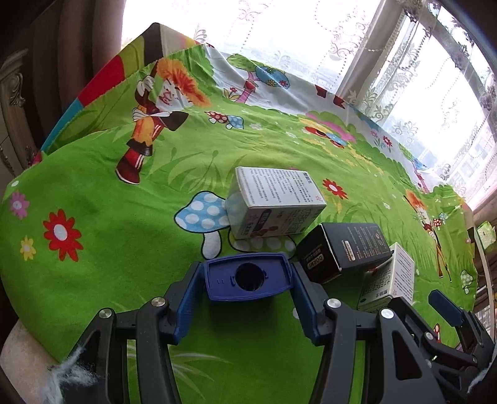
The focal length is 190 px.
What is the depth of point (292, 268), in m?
0.108
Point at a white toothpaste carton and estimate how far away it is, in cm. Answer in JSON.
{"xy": [268, 202], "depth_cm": 12.5}
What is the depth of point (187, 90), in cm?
26.8
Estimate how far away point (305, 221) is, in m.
0.151
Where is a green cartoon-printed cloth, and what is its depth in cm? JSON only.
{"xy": [97, 232], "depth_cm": 10.5}
